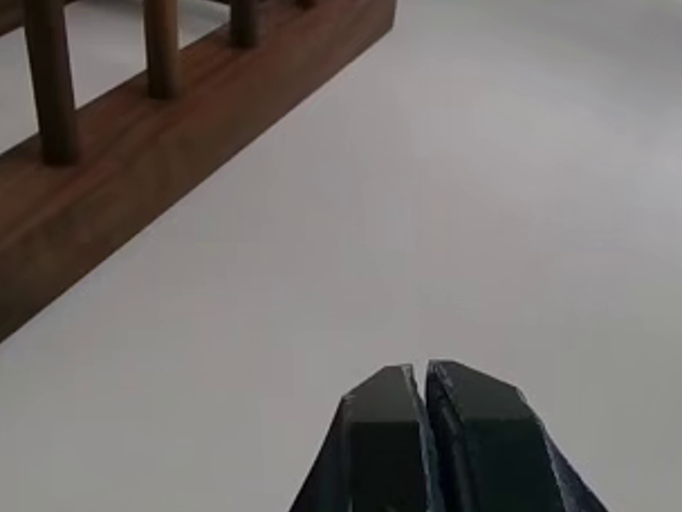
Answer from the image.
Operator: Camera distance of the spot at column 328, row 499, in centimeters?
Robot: 7.2 cm
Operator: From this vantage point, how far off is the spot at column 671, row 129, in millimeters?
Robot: 268 mm
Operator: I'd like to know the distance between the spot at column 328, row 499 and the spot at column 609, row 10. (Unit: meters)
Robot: 0.314 m
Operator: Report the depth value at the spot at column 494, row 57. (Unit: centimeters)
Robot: 30.0 cm
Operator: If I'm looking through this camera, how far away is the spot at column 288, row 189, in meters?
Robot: 0.225 m
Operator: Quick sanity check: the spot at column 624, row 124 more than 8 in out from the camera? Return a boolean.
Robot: True
